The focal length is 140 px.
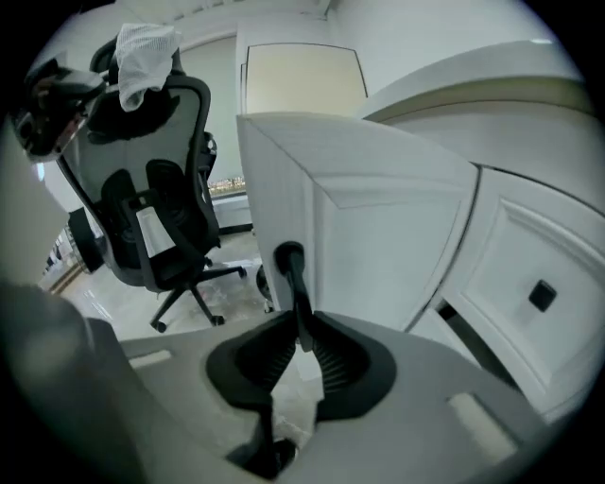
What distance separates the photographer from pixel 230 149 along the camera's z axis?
1.360 m

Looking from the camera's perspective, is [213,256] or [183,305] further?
[213,256]

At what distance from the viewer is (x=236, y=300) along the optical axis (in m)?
0.772

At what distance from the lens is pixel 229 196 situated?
1680 millimetres

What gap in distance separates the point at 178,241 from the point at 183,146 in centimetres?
32.3

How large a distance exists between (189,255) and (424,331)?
0.732 m

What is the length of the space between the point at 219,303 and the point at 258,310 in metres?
0.261

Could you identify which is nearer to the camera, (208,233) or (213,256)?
(208,233)

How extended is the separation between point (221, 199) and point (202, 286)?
1.212 metres

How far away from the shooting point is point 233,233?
5.766 feet

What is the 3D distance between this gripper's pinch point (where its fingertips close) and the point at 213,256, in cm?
147.0

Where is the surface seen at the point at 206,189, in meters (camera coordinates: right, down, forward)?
(-0.559, -0.292, 0.701)

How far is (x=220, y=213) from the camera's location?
1.599m

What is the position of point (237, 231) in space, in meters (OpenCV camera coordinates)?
(-0.863, -0.121, 1.758)

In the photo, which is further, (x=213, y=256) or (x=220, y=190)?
(x=220, y=190)

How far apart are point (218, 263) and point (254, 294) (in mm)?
593

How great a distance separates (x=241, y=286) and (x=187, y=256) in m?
0.482

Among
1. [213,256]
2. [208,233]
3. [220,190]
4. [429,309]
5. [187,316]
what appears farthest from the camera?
[220,190]

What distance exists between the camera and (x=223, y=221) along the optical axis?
1.661 metres

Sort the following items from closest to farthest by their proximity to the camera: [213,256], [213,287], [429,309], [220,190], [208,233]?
1. [429,309]
2. [208,233]
3. [213,287]
4. [213,256]
5. [220,190]

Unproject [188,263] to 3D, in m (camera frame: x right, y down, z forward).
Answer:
(-0.458, 0.091, 0.473)

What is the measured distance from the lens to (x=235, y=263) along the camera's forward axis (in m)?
1.132

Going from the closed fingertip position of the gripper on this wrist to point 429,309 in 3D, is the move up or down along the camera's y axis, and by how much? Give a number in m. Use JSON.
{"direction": "down", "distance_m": 0.081}

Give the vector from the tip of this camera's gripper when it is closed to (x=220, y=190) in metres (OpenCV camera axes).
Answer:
(-1.047, -0.686, 1.499)

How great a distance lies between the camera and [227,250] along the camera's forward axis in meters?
1.350

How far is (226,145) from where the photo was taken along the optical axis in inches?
52.23
